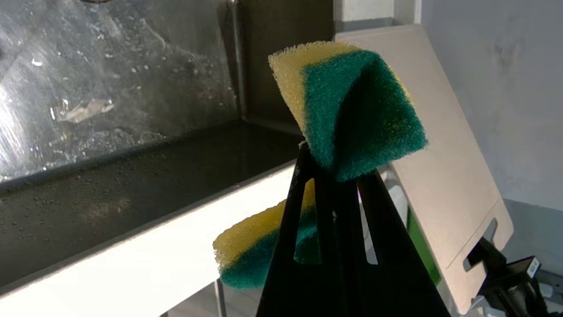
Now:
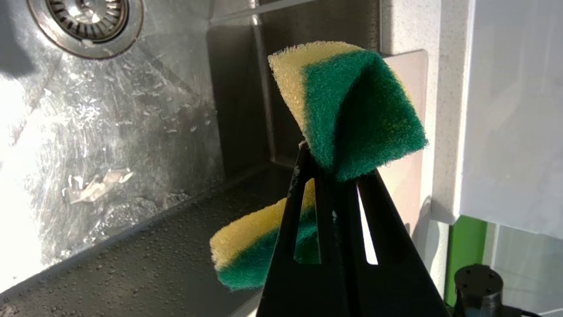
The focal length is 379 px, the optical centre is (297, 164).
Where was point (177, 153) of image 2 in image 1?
[155, 96]
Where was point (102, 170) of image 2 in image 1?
[86, 97]
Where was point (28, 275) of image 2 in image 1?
[16, 176]
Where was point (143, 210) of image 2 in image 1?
[121, 141]
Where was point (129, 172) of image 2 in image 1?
[111, 104]
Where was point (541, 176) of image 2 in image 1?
[480, 139]
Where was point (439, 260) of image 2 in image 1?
hidden
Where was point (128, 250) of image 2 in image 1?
[105, 168]
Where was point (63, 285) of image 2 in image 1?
[45, 186]
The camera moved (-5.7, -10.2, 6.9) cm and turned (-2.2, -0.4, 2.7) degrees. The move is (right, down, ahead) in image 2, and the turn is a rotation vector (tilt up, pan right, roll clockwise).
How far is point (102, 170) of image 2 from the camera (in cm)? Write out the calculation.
Match in image 1: (86, 97)
Lens distortion: small
Corrected for the turn = (86, 97) rotated by (2.2, 0.4, -2.7) degrees = (85, 92)
Parallax in y = 92 − 170 = -78 px
Pixels from centre = 92 − 164 = -72 px
Depth = (focal length × move down − pixels from centre × move ahead) / parallax = (379 × (-10.2) − (-72) × 6.9) / (-78) = (-3865.8 − (-496.8)) / (-78) = -3369 / (-78) = 43.2 cm
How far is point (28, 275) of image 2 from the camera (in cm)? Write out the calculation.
Match in image 1: (16, 176)
Lens distortion: small
Corrected for the turn = (16, 176) rotated by (2.2, 0.4, -2.7) degrees = (21, 175)
Parallax in y = 175 − 275 = -100 px
Pixels from centre = 175 − 164 = 11 px
Depth = (focal length × move down − pixels from centre × move ahead) / parallax = (379 × (-10.2) − 11 × 6.9) / (-100) = (-3865.8 − 75.9) / (-100) = -3941.7 / (-100) = 39.4 cm
